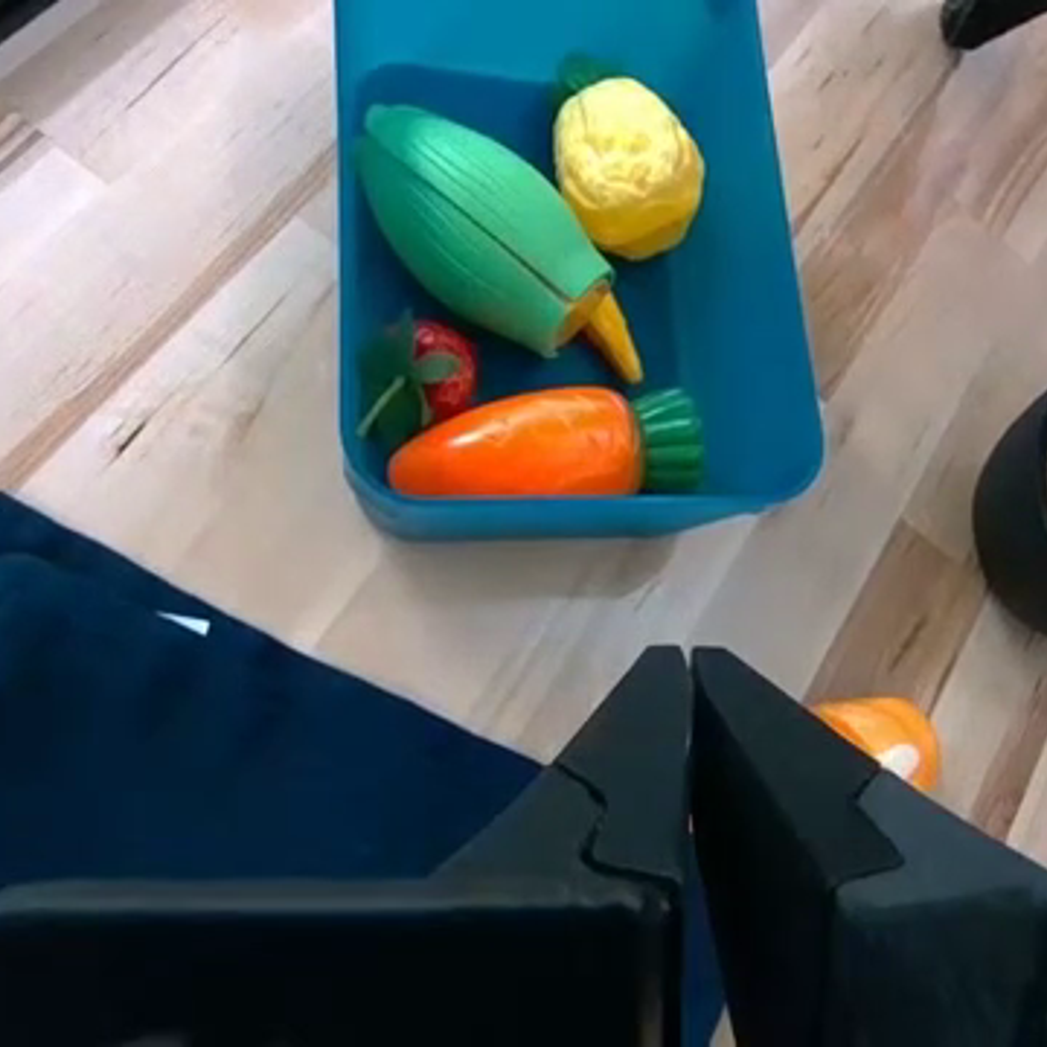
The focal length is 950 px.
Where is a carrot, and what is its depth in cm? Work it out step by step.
Pixel: (562, 440)
Opposite edges: (408, 442), (699, 442)
Apparent size = 699 − 408 = 291 px
Real size ≈ 8.3 cm
Distance = focal length × real size ÷ apparent size = 950 × 8.3 ÷ 291 = 27.1 cm
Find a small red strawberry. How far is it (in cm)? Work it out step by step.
Pixel: (420, 353)
Opposite edges: (417, 321), (417, 431)
Apparent size = 431 − 321 = 110 px
Real size ≈ 3.0 cm
Distance = focal length × real size ÷ apparent size = 950 × 3.0 ÷ 110 = 25.9 cm
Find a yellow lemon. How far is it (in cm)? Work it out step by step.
Pixel: (626, 158)
Opposite edges: (579, 91), (676, 243)
Apparent size = √((676 − 579)² + (243 − 91)²) = 180 px
Real size ≈ 5.5 cm
Distance = focal length × real size ÷ apparent size = 950 × 5.5 ÷ 180 = 29.0 cm
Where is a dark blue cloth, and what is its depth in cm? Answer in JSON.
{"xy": [71, 743], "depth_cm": 23.2}
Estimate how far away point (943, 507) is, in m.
0.34
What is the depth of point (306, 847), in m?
0.24
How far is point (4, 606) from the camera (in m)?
0.24
